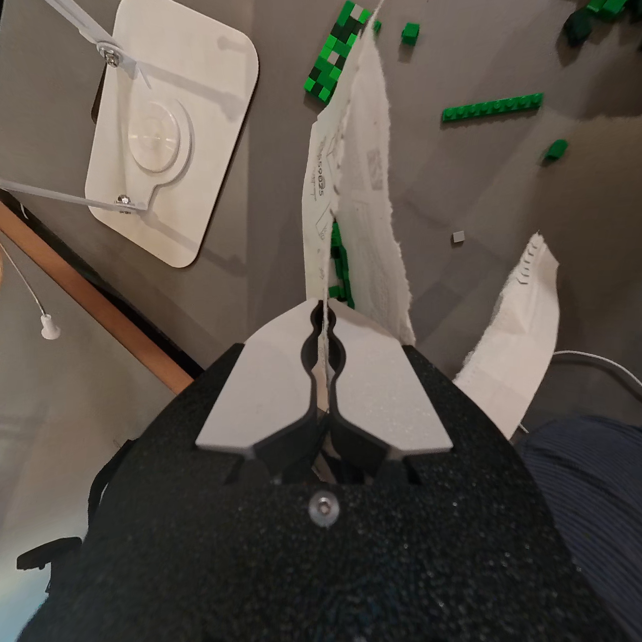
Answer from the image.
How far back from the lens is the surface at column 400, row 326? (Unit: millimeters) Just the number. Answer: 105
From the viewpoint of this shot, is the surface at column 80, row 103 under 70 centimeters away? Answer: yes
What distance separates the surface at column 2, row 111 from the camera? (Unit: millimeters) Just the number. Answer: 336
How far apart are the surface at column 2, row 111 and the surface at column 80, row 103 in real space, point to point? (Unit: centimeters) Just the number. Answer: 13.2
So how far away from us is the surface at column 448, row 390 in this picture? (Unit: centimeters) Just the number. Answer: 7.9
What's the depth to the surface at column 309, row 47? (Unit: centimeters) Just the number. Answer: 22.7
